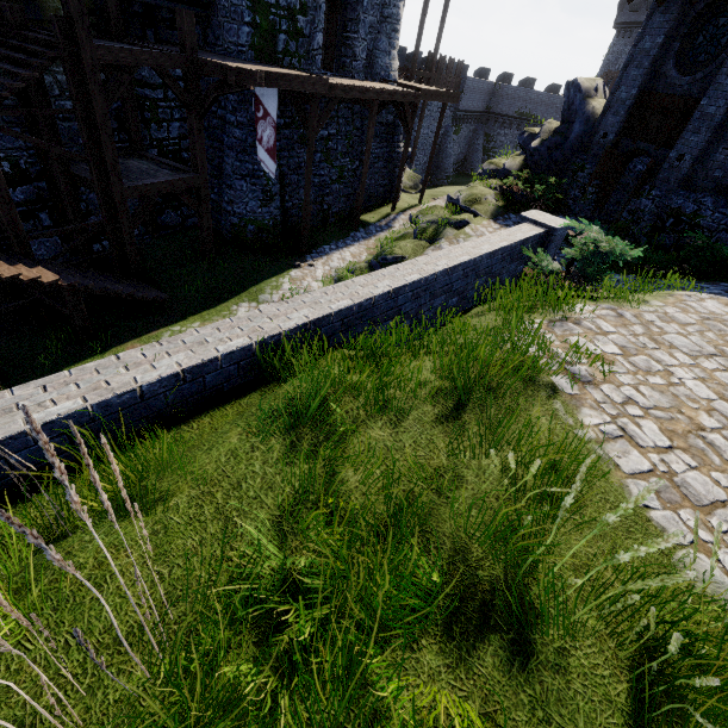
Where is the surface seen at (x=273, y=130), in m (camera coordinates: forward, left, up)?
(12.69, 3.01, 7.72)

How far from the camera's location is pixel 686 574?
174 centimetres

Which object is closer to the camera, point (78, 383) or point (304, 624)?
point (304, 624)

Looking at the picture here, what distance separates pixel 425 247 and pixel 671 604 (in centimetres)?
1290

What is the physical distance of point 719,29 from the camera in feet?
41.1

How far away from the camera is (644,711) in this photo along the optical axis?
193 centimetres

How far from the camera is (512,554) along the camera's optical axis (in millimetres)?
2485

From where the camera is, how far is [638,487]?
314cm

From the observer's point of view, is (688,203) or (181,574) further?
(688,203)

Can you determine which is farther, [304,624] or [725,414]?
[725,414]

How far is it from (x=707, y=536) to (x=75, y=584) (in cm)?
421

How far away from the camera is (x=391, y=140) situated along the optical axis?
22.0 m

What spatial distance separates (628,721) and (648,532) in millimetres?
1328

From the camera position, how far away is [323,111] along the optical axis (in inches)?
549

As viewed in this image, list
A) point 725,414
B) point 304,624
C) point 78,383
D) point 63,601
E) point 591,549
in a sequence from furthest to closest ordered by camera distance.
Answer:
point 725,414 > point 78,383 > point 591,549 > point 63,601 > point 304,624

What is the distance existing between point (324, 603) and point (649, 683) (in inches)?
70.4

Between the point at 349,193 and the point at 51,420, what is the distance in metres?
20.3

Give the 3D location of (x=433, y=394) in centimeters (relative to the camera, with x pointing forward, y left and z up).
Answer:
(366, -66, -30)

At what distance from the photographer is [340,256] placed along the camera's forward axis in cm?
1634

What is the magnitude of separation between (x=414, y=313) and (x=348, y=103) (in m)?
16.9

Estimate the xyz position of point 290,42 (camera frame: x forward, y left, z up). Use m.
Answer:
(14.68, 2.83, 12.26)

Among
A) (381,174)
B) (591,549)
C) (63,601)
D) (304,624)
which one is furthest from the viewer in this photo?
(381,174)

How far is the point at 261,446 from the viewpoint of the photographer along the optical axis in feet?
9.43
